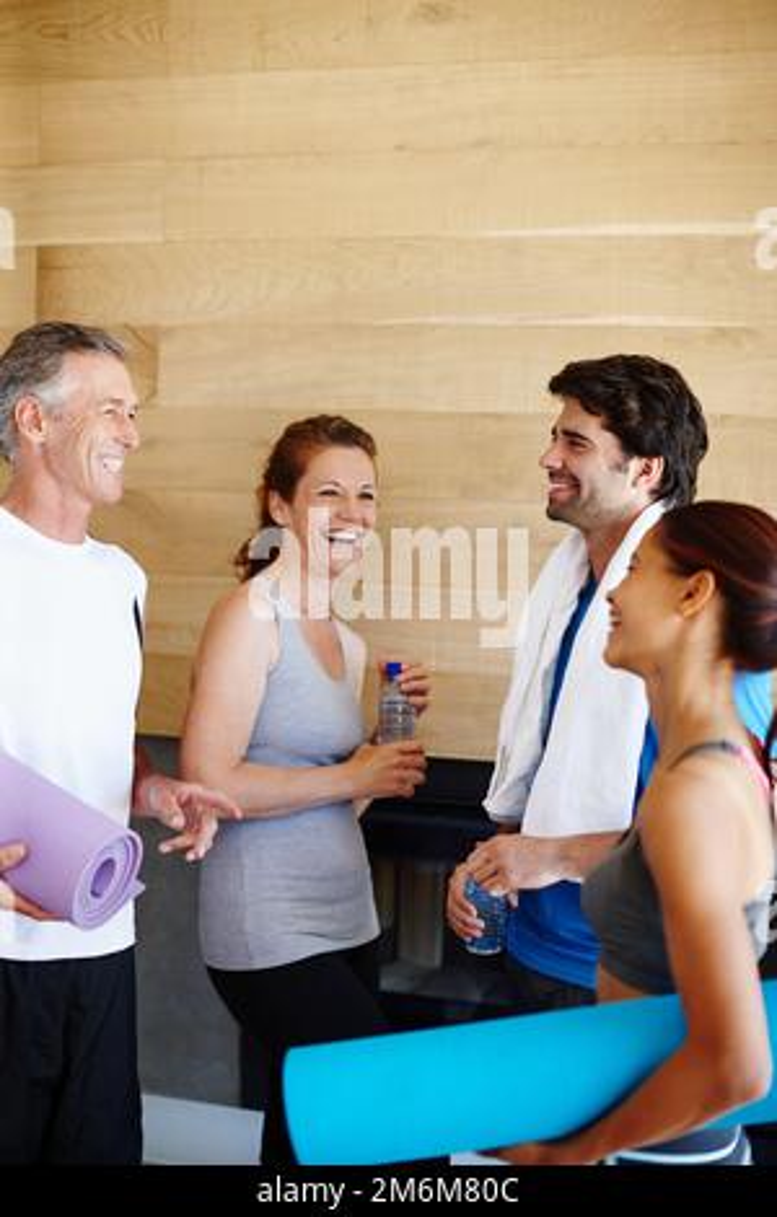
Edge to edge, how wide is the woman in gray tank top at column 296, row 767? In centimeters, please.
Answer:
35
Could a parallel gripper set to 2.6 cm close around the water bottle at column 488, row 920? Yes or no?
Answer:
no
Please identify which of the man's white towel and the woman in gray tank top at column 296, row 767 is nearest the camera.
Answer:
man's white towel
